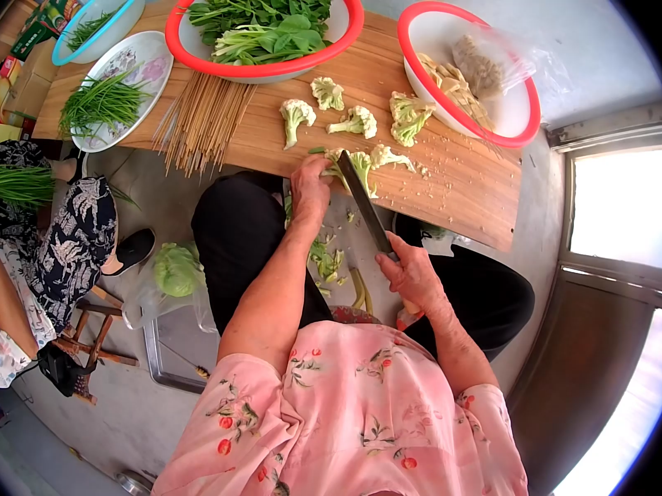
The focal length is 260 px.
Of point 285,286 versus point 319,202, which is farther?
point 319,202

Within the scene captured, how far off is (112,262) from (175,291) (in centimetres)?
25.9

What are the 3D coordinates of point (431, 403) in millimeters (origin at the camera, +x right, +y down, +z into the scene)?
(113, 167, 222)

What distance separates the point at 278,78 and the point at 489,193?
20.35 inches

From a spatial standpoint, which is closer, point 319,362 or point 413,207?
point 319,362

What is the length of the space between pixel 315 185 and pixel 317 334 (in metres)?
0.213

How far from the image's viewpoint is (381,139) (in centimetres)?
45.7

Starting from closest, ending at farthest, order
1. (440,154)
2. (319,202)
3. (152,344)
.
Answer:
1. (319,202)
2. (440,154)
3. (152,344)

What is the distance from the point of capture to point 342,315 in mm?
497

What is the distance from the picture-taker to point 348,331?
32.5 cm

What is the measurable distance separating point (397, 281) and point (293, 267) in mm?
144

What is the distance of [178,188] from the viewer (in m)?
0.695

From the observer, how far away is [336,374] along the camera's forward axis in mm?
244

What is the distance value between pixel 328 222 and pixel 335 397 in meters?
0.592

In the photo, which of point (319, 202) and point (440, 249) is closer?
point (319, 202)

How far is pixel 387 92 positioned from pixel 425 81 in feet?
0.396

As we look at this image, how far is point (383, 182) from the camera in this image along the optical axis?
1.536ft

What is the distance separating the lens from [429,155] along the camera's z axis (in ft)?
1.549

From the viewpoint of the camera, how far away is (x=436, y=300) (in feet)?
1.029

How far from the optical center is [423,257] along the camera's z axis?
338mm

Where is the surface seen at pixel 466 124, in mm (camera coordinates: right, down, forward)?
(236, -207, 352)

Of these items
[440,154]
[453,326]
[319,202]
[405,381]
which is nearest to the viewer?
[405,381]

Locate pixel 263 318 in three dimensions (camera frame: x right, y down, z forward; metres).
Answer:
(-0.079, 0.083, 0.284)
